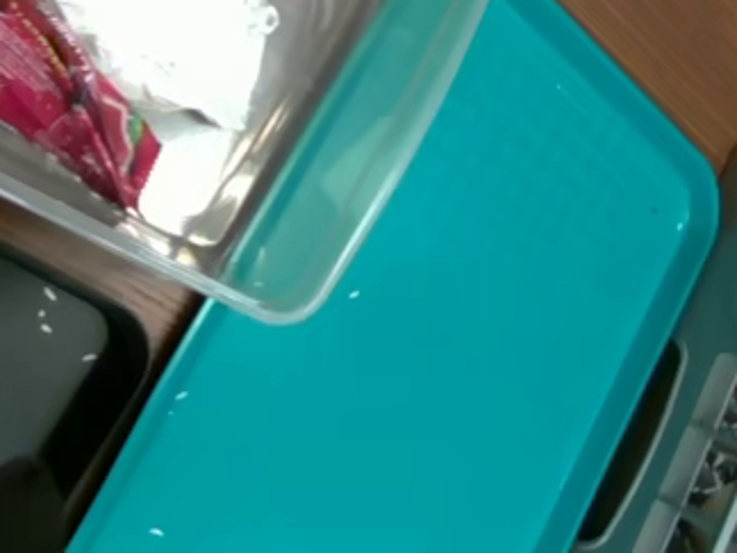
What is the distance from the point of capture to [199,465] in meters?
0.375

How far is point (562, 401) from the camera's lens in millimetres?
483

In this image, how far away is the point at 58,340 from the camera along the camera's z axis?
0.334m

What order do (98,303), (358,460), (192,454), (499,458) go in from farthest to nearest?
1. (499,458)
2. (358,460)
3. (192,454)
4. (98,303)

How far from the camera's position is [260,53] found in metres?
0.336

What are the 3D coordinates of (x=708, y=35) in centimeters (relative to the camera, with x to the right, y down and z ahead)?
(24.3, -17.2, 50.2)

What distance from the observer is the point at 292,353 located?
0.389m

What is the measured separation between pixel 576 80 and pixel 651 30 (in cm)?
8.1

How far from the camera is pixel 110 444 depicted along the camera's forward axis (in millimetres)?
352

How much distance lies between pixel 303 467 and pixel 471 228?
0.162m

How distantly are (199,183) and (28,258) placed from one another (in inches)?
3.08

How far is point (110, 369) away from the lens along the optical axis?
1.134 ft

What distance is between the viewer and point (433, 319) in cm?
42.5

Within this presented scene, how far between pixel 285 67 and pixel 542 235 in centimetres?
19.3

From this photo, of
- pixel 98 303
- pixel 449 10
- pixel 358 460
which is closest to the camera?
pixel 449 10

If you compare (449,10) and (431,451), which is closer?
(449,10)

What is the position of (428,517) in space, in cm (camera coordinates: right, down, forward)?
(3.7, 14.4, 44.8)

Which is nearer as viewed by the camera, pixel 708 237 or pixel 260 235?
pixel 260 235

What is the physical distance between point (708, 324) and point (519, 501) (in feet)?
0.578

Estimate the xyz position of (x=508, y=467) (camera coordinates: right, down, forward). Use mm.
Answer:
(90, 121, 471)

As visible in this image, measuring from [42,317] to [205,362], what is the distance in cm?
7.7

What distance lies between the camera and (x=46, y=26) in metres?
0.268

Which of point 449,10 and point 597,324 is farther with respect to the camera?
point 597,324
